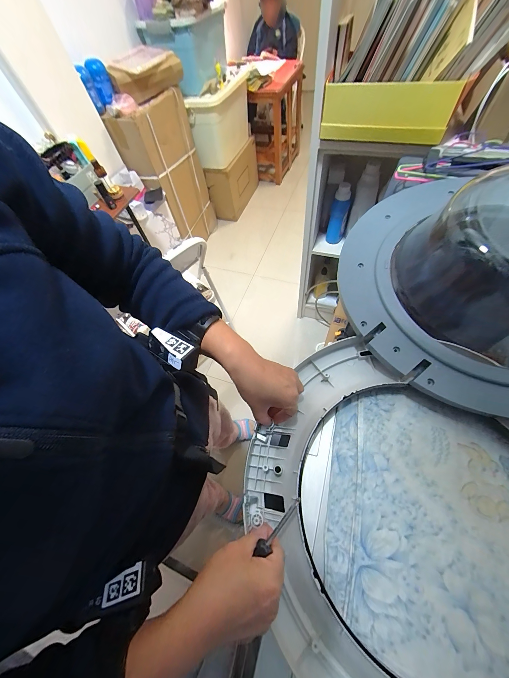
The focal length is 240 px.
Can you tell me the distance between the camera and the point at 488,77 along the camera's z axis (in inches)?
19.81

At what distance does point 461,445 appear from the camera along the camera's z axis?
354mm

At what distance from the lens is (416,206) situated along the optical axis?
0.450m

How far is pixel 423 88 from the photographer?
1.667 feet

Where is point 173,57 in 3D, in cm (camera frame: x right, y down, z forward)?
(-36.7, -127.9, 110.0)

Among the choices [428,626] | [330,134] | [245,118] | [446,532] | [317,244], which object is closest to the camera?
[428,626]

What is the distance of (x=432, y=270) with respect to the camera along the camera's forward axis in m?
0.383

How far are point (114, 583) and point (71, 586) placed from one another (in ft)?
0.125

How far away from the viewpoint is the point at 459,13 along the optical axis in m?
0.477

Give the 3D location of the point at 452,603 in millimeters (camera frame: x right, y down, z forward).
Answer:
(226, 303, 277)

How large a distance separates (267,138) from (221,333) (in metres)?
2.524

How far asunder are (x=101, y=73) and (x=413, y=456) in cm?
170.4

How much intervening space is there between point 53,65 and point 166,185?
0.533m

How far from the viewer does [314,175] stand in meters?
0.799

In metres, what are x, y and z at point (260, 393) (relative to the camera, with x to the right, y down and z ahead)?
(0.007, 0.070, 0.308)

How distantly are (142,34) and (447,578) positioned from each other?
81.87 inches

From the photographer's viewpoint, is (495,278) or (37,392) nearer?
(37,392)

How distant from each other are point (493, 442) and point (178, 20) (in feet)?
6.051

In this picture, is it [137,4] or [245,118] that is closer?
[137,4]

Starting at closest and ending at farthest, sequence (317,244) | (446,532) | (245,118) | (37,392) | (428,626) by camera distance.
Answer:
(37,392)
(428,626)
(446,532)
(317,244)
(245,118)

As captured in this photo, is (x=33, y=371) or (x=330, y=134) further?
(x=330, y=134)

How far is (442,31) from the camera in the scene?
1.660ft

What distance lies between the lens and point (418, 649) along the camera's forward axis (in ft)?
0.856
